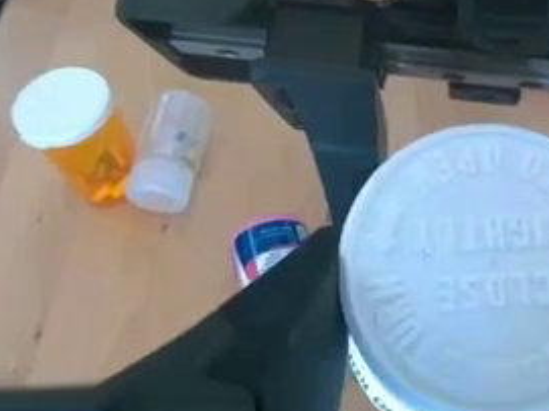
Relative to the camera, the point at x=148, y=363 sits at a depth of three inches.
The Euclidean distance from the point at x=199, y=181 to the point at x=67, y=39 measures six inches.
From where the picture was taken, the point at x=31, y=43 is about eighteen inches away.
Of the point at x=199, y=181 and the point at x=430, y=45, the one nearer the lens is the point at x=430, y=45.
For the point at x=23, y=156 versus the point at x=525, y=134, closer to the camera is the point at x=525, y=134.
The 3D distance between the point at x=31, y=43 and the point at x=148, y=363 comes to seventeen inches.
